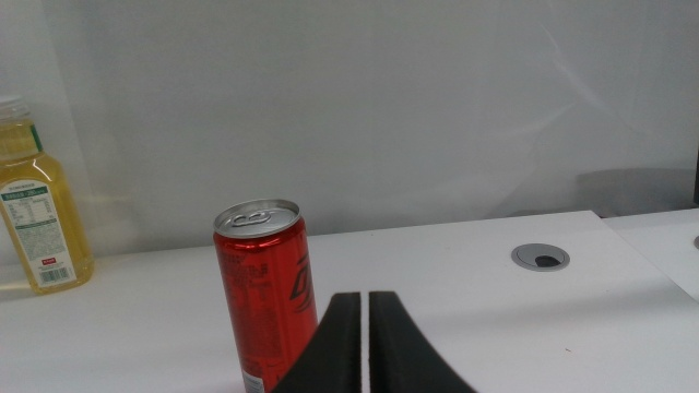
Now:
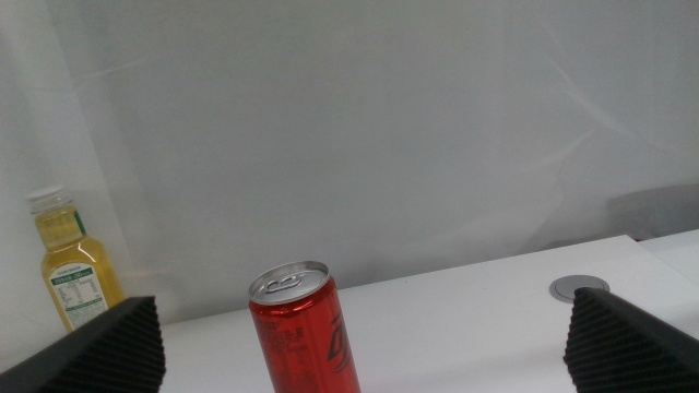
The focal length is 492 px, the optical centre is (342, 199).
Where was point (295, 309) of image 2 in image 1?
[261, 245]
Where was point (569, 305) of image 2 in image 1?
[529, 271]
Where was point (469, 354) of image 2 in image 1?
[427, 309]
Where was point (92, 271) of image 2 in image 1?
[47, 190]
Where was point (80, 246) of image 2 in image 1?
[35, 162]
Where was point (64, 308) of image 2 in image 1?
[14, 225]
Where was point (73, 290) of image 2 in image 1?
[25, 208]
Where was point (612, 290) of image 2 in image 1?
[571, 262]
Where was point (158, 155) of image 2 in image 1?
[127, 75]
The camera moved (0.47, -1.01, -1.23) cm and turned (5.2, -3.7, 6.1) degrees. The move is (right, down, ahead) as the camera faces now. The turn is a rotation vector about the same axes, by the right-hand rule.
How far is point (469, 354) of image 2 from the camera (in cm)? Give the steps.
In image 1: (427, 309)
Lens distortion: small
Without the rotation = (427, 309) rotated by (-5.2, 3.7, -6.1) degrees = (477, 347)
Disparity in x = 477 - 469 = 8 px, too small to triangulate
Depth by eye ≈ 44.8 cm
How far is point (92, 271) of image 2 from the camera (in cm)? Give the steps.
In image 1: (47, 190)
Lens distortion: small
Without the rotation = (47, 190) rotated by (-5.2, 3.7, -6.1) degrees = (90, 263)
Disparity in y = 263 - 271 = -8 px, too small to triangulate
Depth by eye ≈ 54.4 cm
